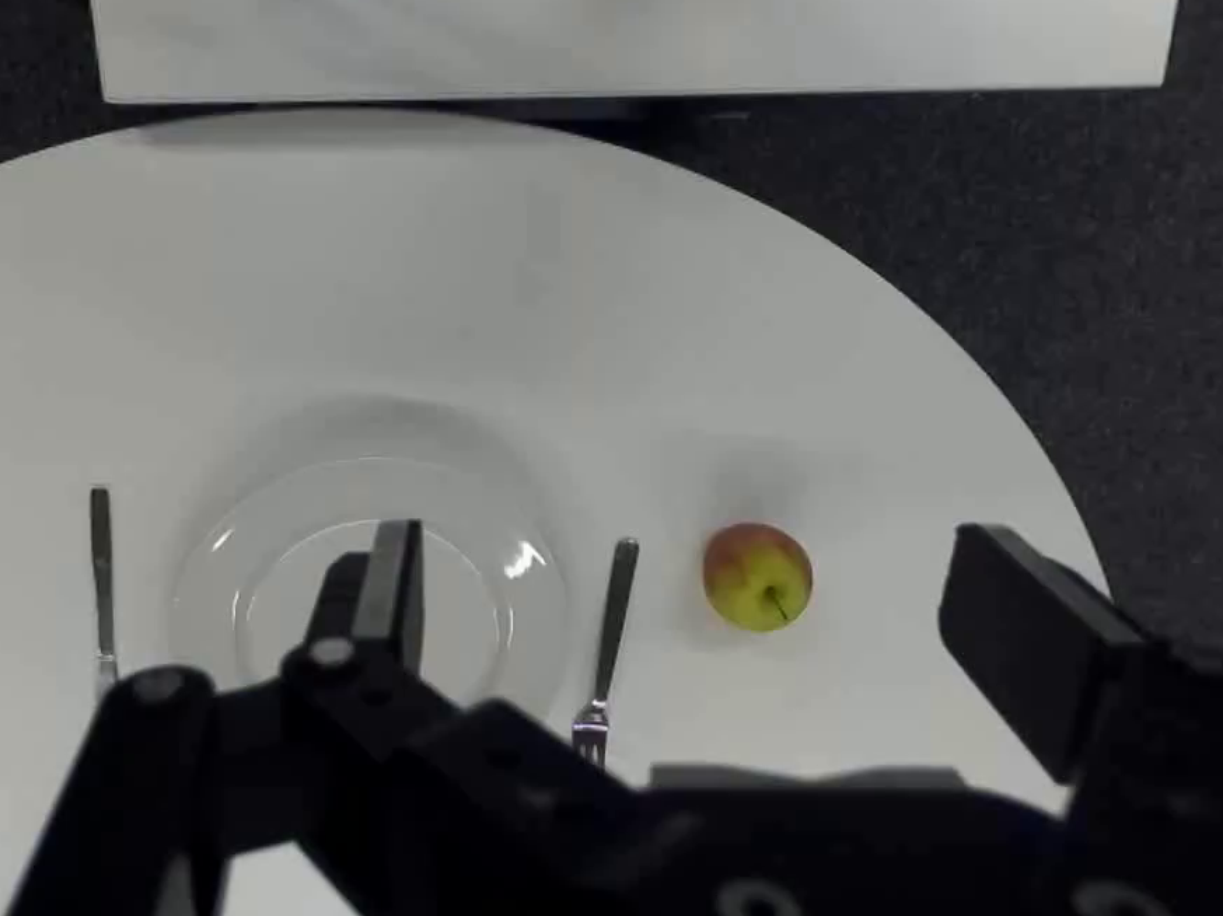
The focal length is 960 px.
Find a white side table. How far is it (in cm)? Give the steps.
Pixel: (618, 35)
Opposite edges: (94, 20), (1174, 20)
Size in the image = 1174 − 94 = 1080 px
Real size ≈ 58.6 cm
Distance from the camera = focal length × real size ÷ size in the image = 960 × 58.6 ÷ 1080 = 52.1 cm
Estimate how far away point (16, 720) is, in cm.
61.7
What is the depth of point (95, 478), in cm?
58.1
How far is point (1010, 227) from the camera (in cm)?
133.9
